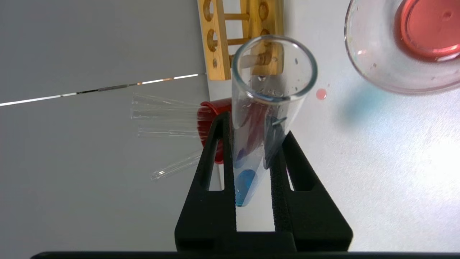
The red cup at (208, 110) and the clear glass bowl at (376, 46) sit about 8 in from each other.
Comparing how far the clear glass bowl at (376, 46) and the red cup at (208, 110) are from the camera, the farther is the red cup.
